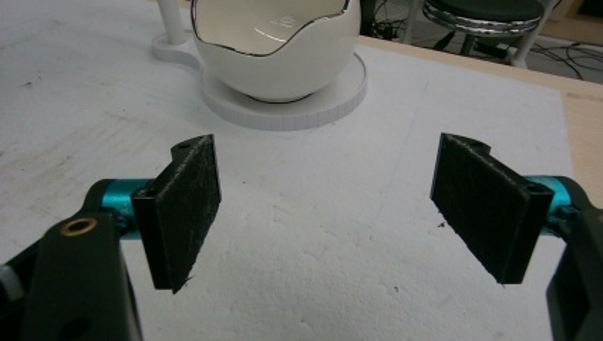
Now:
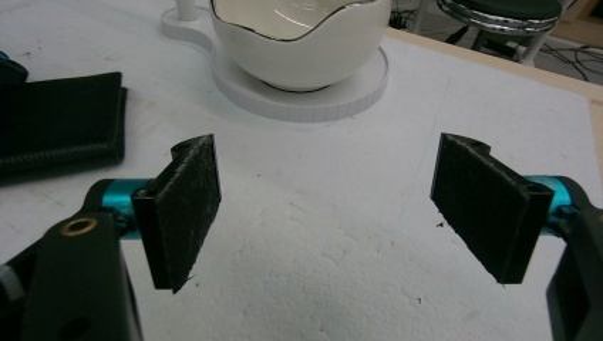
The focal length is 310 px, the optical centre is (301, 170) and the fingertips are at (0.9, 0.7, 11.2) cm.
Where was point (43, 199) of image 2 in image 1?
[43, 215]
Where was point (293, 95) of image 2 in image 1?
[276, 106]
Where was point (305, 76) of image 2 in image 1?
[284, 87]
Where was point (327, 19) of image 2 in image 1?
[298, 33]
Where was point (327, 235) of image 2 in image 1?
[309, 233]
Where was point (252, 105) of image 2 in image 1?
[237, 118]
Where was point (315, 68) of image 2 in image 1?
[292, 79]
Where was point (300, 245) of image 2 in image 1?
[283, 243]
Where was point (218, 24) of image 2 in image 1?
[200, 45]
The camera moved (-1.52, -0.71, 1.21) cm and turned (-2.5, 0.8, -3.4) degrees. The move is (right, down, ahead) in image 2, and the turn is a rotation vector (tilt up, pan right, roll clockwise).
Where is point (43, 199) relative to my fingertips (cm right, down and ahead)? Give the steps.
Same point in image 1: (43, 215)
Lens distortion: small
Without the rotation = (43, 215) rotated by (2.5, -0.8, 3.4) degrees = (35, 186)
Disparity in y = 186 - 199 = -13 px
Pixels from centre = 186 - 170 = 16 px
Depth = (focal length * move down - pixels from centre * move ahead) / disparity = (310 * (-0.71) - 16 * 1.21) / (-13) = (-220.1 - 19.36) / (-13) = -239.46 / (-13) = 18.4 cm
Right of the camera ≈ -15.5 cm
Down from the camera ≈ 1.8 cm
From the fingertips = (right, down, depth) - fingertips = (-15.5, 1.8, 18.4) - (0.9, 0.7, 11.2) = (-16.4, 1.1, 7.2) cm
Between the fingers? no
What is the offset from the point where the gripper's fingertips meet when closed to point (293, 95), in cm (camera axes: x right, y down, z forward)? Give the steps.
Same point in image 1: (276, 106)
Lens distortion: small
Without the rotation = (276, 106) rotated by (2.5, -0.8, 3.4) degrees = (276, 90)
Disparity in x = 276 - 293 = -17 px
Pixels from centre = 276 - 301 = -25 px
Depth = (focal length * move right - pixels from centre * move ahead) / disparity = (310 * (-1.52) - (-25) * 1.21) / (-17) = (-471.2 - (-30.25)) / (-17) = -440.95 / (-17) = 25.9 cm
Right of the camera = (x - centre x) * depth / focal length = (293 - 301) * 25.9 / 310 = -0.7 cm
Down from the camera = (y - centre y) * depth / focal length = (95 - 170) * 25.9 / 310 = -6.3 cm
From the fingertips = (right, down, depth) - fingertips = (-0.7, -6.3, 25.9) - (0.9, 0.7, 11.2) = (-1.6, -7.0, 14.7) cm
Between the fingers? no
